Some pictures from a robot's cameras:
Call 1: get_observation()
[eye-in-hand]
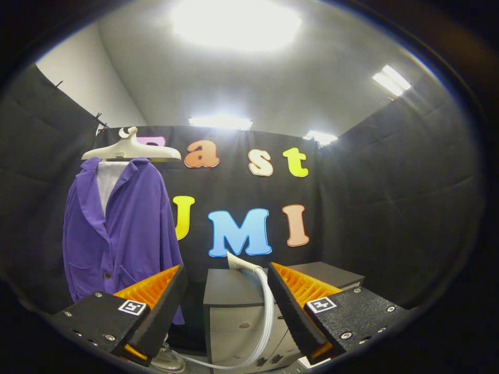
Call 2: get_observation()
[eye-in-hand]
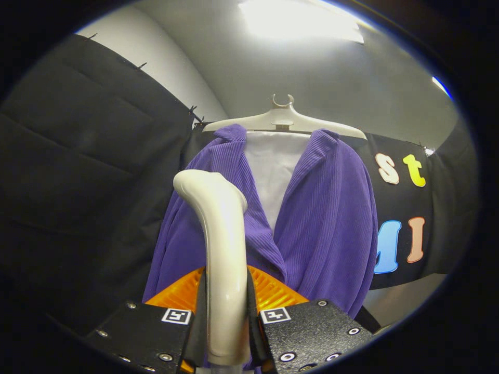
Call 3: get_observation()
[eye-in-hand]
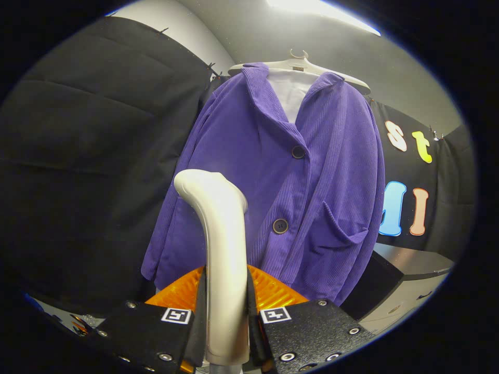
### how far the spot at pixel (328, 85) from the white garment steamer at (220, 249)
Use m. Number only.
0.353

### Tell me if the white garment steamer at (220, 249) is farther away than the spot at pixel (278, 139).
Nope.

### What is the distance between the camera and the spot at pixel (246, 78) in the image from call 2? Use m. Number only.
1.873

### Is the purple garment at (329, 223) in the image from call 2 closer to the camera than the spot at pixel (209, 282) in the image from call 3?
Nope.

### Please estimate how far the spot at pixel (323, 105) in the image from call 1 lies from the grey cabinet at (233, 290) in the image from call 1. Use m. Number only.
2.952

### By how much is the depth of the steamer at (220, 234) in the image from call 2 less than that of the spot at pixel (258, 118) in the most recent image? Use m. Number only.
0.134

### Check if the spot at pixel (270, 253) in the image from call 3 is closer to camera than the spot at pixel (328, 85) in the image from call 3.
Yep.

